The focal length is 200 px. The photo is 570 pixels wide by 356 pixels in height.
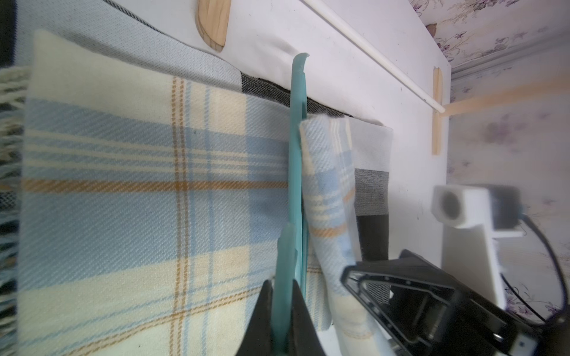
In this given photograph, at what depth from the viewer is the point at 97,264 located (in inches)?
5.20

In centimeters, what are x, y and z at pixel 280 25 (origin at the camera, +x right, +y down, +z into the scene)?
(-0.1, -18.3, 26.0)

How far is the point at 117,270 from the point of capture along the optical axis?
0.456ft

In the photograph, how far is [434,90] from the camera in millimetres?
544

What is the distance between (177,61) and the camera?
0.183 metres

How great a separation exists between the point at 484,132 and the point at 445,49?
0.268m

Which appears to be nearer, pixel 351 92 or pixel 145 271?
pixel 145 271

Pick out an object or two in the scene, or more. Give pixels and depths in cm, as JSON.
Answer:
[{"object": "scarf", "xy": [123, 184], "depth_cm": 14.0}]

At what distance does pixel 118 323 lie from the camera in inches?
5.49

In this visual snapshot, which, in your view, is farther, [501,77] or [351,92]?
[501,77]

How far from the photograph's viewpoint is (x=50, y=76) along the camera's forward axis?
0.378 feet

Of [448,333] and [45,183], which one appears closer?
[45,183]

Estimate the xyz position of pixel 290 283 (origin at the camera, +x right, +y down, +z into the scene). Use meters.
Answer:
(0.004, 0.040, 0.079)

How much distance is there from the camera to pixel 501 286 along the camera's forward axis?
15.3 centimetres

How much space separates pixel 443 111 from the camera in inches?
20.78

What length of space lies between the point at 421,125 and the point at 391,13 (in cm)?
24.7

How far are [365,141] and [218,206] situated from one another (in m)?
0.266

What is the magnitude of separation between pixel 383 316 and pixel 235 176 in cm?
17.1
